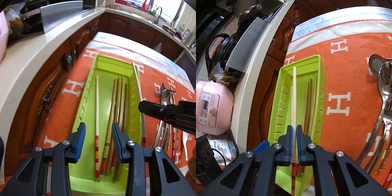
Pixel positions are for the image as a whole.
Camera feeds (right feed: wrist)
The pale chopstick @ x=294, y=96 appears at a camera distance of 135 mm.
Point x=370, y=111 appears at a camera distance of 116 mm.
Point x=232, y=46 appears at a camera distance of 351 mm.
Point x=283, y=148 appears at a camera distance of 75 mm.
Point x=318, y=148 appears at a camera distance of 73 mm.
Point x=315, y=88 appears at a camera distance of 203 mm.
